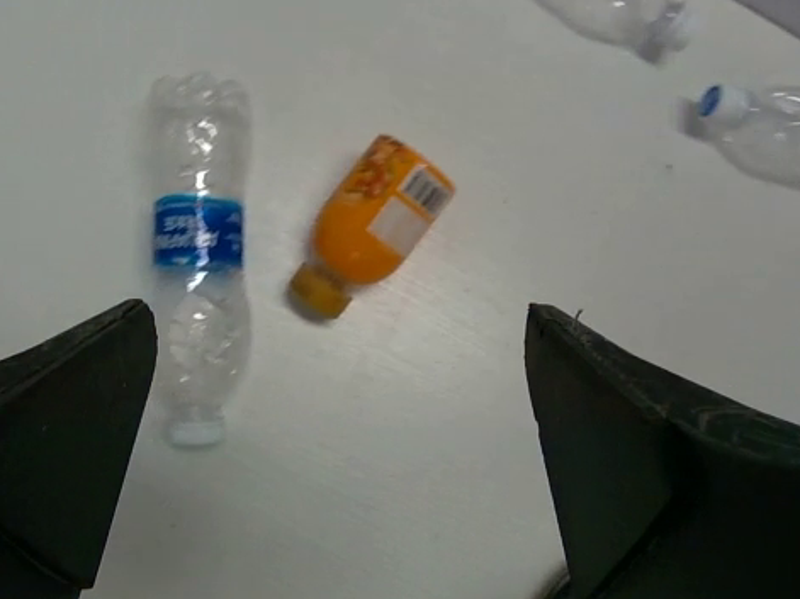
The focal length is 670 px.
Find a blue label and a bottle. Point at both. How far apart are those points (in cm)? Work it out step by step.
Blue label: pixel (197, 229), depth ≈ 39.4 cm
Bottle: pixel (201, 114), depth ≈ 41.4 cm
Gap across the image ≈ 7.2 cm
Depth gap = 41.4 - 39.4 = 2.0 cm
Distance = √(gap across the image² + depth gap²) = √(7.2² + 2.0²) = 7.5 cm
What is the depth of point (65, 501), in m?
0.11
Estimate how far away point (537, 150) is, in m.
0.51
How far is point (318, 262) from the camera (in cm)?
42.7
